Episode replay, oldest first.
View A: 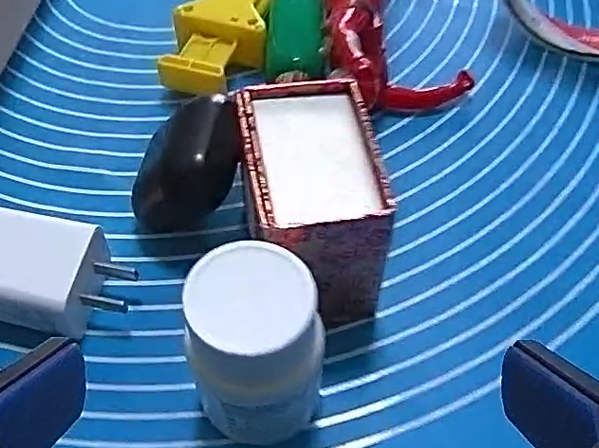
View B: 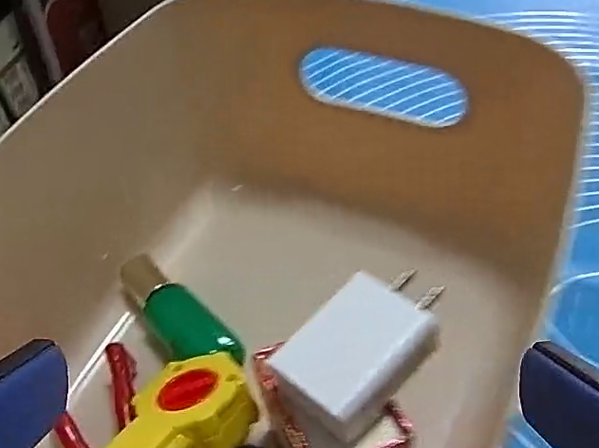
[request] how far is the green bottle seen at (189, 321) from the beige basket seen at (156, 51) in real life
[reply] 12.2 centimetres
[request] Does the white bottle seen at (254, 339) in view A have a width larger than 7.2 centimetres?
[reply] no
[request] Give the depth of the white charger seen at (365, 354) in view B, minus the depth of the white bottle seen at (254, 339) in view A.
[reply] 5.6 centimetres
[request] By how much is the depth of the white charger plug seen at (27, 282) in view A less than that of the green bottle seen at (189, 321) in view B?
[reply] 8.7 centimetres
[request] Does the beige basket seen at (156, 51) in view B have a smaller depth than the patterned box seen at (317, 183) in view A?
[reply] no
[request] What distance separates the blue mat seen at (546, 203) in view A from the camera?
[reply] 25.9 centimetres
